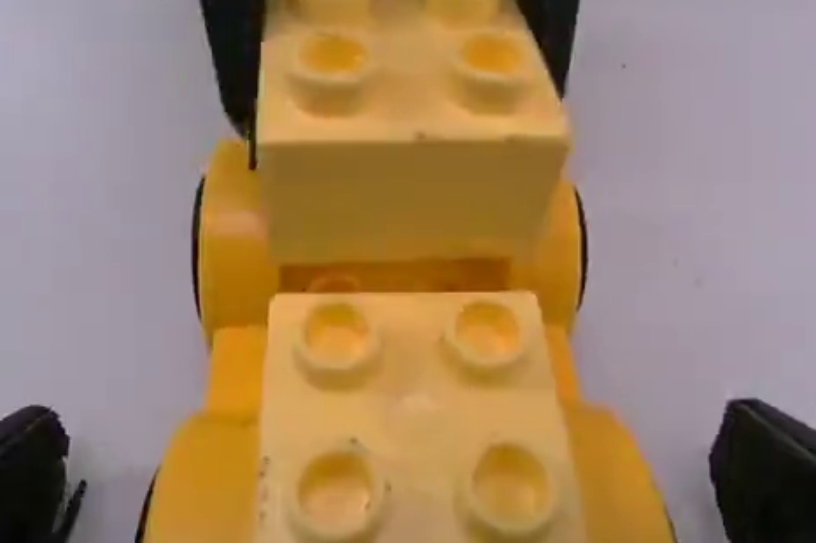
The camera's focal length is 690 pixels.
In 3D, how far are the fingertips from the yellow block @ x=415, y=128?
About 4.7 centimeters.
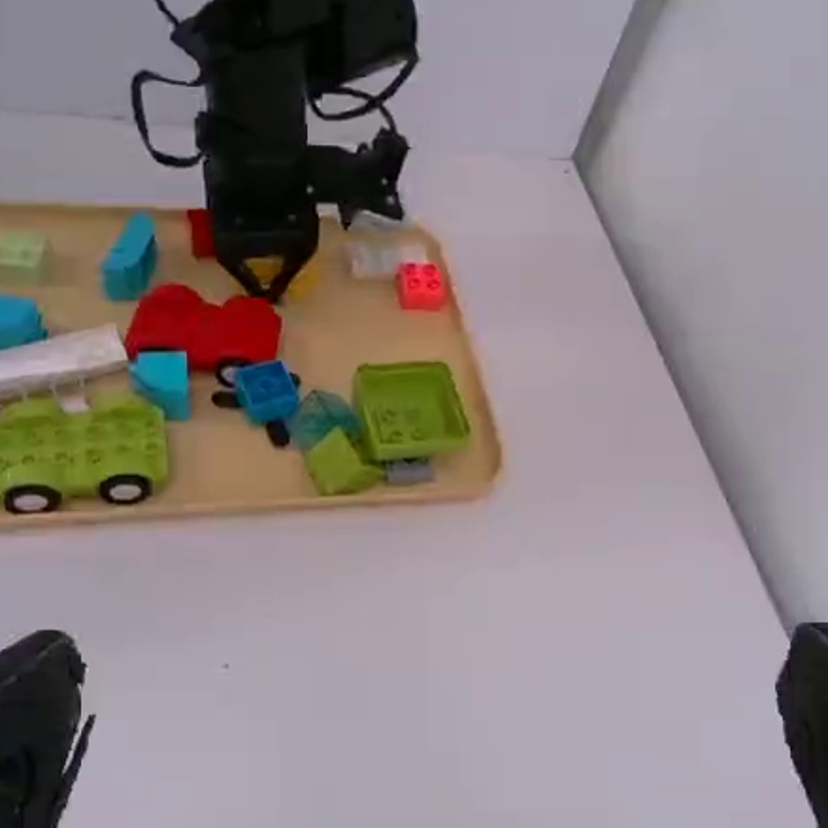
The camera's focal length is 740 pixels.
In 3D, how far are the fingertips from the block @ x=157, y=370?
About 39.5 centimeters.
